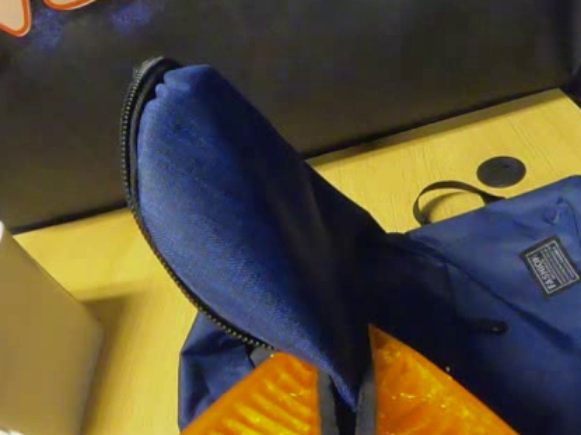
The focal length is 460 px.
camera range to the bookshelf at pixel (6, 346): 36.3 cm
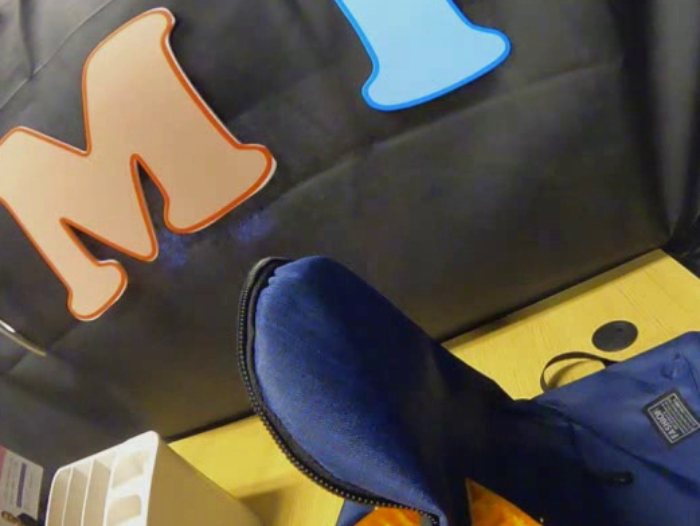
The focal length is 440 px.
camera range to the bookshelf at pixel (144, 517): 32.7 cm
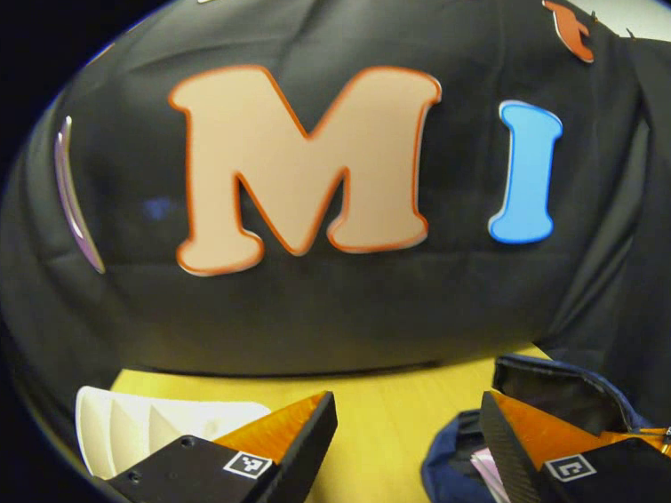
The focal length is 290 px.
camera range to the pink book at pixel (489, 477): 24.9 cm
